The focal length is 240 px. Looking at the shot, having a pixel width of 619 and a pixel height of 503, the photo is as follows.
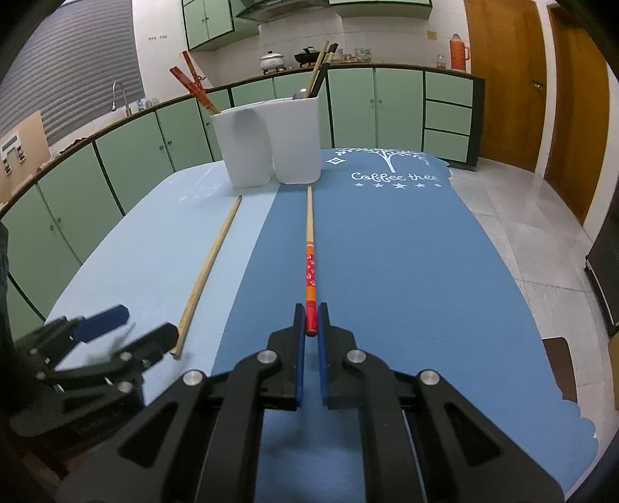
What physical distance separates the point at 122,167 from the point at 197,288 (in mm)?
1491

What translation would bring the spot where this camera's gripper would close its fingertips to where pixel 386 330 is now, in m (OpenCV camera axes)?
(0.050, 0.016, 0.020)

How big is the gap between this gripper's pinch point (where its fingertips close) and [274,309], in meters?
0.053

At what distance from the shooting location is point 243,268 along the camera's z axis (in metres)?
0.211

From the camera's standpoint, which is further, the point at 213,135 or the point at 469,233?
the point at 213,135

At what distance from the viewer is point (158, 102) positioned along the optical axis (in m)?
1.530

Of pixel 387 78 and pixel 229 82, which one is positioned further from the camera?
pixel 229 82

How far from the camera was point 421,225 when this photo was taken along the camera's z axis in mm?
230

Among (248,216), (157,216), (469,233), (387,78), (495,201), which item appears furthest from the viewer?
(387,78)

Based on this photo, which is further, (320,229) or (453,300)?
(320,229)

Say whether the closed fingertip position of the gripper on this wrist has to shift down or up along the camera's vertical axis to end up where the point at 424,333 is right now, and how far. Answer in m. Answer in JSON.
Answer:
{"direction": "down", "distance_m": 0.018}

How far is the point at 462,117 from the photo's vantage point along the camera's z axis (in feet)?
4.146

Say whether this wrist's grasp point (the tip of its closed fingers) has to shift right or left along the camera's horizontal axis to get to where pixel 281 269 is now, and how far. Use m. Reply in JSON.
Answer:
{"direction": "left", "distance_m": 0.027}

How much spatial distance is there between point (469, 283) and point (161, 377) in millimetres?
254

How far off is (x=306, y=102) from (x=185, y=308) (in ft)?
0.870

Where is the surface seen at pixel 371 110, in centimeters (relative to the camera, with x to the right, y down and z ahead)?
(45.9, -108.4, 152.7)

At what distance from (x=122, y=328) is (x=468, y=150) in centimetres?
205.7

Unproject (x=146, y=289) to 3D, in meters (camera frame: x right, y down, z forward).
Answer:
(-0.171, 0.038, 0.202)

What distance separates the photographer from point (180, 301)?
0.613 feet

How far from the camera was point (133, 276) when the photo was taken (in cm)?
22.1

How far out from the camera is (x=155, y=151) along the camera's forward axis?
1247 millimetres

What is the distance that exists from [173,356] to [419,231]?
24.9 cm

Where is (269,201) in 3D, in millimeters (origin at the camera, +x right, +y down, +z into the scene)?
(-54, -68, 302)

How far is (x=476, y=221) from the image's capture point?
9.00 inches

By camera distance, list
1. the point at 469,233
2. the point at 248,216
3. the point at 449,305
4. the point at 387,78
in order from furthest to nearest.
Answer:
the point at 387,78, the point at 248,216, the point at 469,233, the point at 449,305

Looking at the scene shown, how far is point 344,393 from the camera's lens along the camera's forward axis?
0.062 m

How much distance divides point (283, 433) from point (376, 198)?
26.0 centimetres
